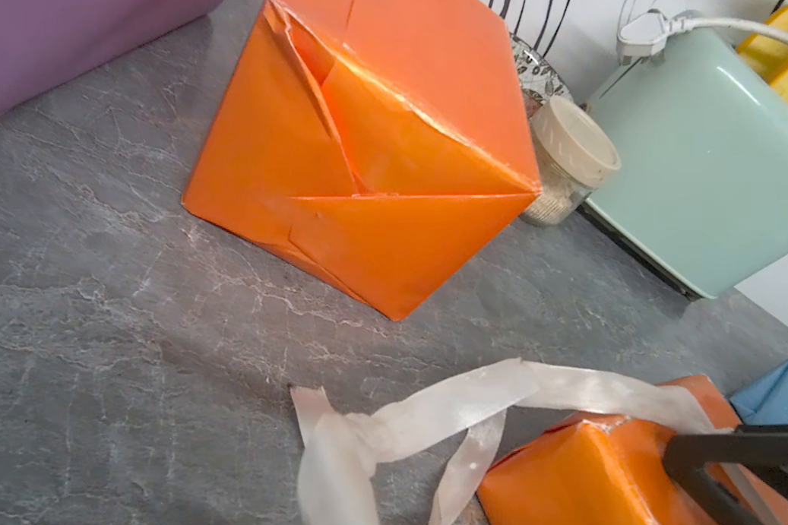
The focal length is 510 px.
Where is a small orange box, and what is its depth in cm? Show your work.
Pixel: (365, 166)
Opposite edges: (247, 42), (536, 195)
Span in pixels = √((536 - 247)² + (195 - 42)²) = 327 px
Physical span ≈ 13.6 cm
Depth = focal length × physical span / span in pixels = 510 × 13.6 / 327 = 21.2 cm
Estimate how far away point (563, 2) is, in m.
0.523
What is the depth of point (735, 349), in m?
0.543
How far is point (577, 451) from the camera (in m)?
0.214
